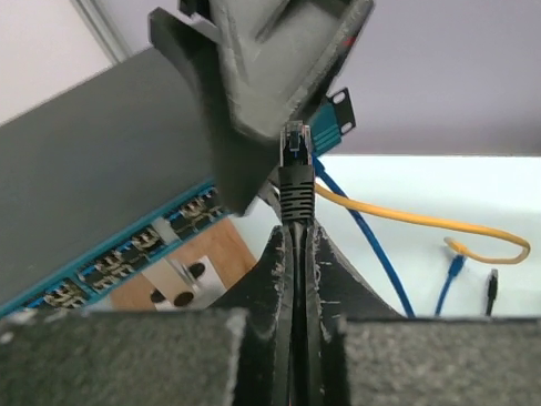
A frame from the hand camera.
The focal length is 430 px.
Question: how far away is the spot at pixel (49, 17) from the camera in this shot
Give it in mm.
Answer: 680

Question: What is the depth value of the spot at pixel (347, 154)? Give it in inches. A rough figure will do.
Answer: 30

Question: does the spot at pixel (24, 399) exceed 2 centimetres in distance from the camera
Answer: yes

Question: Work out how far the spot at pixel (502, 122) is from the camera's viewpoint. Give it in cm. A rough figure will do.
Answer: 65

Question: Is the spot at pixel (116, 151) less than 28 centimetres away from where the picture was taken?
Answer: no

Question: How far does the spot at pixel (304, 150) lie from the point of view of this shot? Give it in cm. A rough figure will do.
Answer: 16

